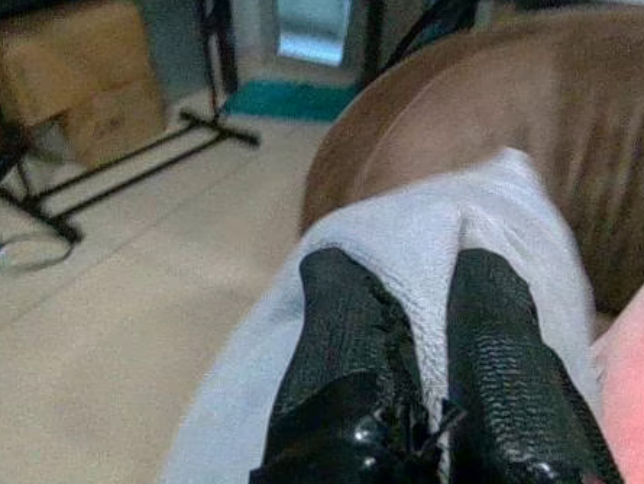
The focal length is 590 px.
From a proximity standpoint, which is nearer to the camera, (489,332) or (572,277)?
(489,332)

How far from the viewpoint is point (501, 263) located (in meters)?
0.08

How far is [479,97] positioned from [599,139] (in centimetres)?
14.8

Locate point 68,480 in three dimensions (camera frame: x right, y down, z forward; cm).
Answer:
(-40.2, 37.8, 98.6)

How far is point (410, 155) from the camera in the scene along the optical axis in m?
0.63

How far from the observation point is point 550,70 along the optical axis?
0.66m

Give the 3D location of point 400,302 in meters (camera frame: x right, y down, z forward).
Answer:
(0.010, 0.007, 0.073)

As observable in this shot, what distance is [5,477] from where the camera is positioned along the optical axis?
1.00 meters

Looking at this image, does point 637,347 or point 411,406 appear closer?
point 411,406

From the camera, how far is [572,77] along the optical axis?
2.143ft

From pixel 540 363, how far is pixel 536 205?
82 millimetres

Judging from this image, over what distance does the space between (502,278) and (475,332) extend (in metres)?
0.01

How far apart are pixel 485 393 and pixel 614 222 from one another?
26.94 inches

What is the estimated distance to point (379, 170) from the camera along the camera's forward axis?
2.051 ft

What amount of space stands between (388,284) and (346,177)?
0.56 metres

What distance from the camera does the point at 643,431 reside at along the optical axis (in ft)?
1.38

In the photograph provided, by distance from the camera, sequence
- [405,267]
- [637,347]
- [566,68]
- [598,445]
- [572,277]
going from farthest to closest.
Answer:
[566,68] > [637,347] > [572,277] > [405,267] > [598,445]

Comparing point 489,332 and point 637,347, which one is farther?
point 637,347

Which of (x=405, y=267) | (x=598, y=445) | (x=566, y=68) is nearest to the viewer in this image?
(x=598, y=445)

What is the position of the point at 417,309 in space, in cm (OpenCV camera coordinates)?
(1.2, 0.8, 7.2)

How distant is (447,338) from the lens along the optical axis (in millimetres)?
69

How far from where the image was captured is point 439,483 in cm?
6.2
